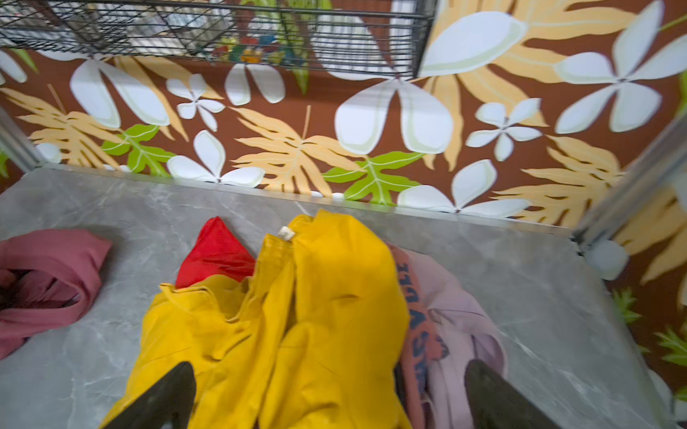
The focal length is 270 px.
large yellow garment in view ... YES
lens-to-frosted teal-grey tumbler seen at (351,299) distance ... frosted teal-grey tumbler not visible
